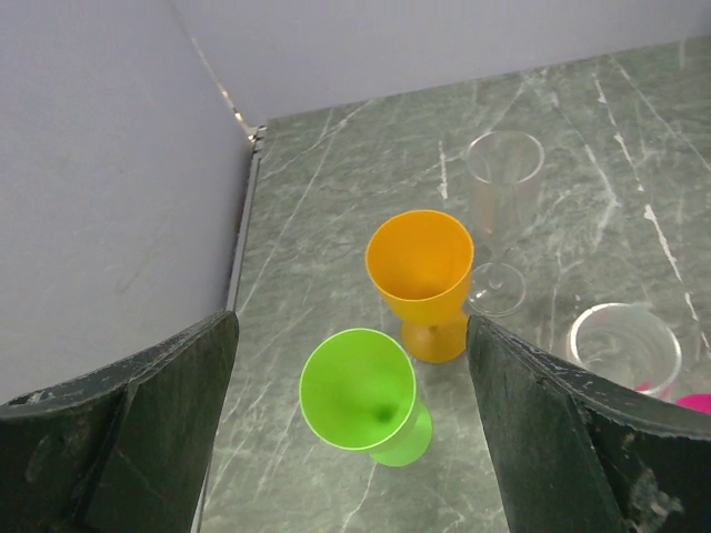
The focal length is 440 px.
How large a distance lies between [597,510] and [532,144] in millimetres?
289

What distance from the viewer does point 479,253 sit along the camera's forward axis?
51.2cm

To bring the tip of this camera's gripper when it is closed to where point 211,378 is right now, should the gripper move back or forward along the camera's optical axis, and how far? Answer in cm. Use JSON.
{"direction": "back", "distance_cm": 2.5}

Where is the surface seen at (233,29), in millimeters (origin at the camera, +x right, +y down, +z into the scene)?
(-168, -334, 600)

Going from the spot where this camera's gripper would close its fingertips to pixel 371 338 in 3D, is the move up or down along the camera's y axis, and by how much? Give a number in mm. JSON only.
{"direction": "down", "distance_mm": 32}

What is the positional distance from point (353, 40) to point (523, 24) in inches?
9.23

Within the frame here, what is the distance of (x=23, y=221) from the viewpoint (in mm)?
330

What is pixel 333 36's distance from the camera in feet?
1.997

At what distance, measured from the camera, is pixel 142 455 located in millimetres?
87

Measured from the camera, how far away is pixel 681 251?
1.493 ft

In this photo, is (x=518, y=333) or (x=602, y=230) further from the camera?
(x=602, y=230)

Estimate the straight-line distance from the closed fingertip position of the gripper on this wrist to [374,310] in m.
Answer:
0.361

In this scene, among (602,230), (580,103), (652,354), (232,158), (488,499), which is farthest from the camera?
(232,158)

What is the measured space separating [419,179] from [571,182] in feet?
0.618

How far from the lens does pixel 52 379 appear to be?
336mm

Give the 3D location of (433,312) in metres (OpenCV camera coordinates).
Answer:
(0.063, 0.034, 0.344)

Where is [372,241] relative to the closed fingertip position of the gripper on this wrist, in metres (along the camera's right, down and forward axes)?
(0.014, -0.041, 0.206)

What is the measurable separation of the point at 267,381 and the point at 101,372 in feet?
1.374

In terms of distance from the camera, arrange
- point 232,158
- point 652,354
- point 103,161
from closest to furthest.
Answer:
point 652,354 → point 103,161 → point 232,158

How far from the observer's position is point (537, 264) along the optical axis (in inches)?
19.18

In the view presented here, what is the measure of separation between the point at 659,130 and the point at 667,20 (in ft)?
0.564

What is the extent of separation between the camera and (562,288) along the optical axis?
467mm

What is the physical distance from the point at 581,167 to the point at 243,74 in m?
0.499

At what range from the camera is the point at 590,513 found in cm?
6.9

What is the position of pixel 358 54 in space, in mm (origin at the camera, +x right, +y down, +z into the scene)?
(6, -314, 633)

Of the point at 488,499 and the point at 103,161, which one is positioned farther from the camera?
the point at 103,161
